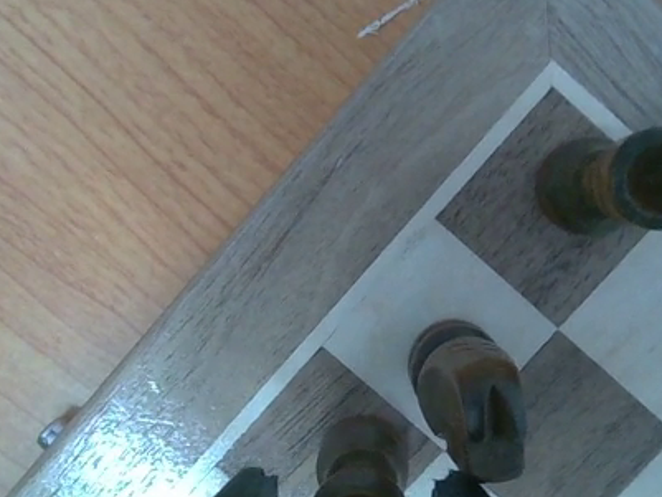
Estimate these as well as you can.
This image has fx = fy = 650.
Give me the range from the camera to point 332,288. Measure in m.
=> From the viewpoint of this photo, point 332,288 is 0.117 metres away.
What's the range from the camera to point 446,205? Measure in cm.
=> Point 446,205 lies at roughly 11.4 centimetres from the camera.
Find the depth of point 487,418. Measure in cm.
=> Relative to the camera, point 487,418 sits at a depth of 8.0 centimetres.
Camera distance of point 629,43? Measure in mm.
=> Seen from the camera, point 629,43 lies at a depth of 111 millimetres.
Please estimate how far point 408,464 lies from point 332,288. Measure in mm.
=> The actual distance between point 408,464 and point 332,288 is close to 36 millimetres.
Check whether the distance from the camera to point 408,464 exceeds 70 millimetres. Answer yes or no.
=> Yes
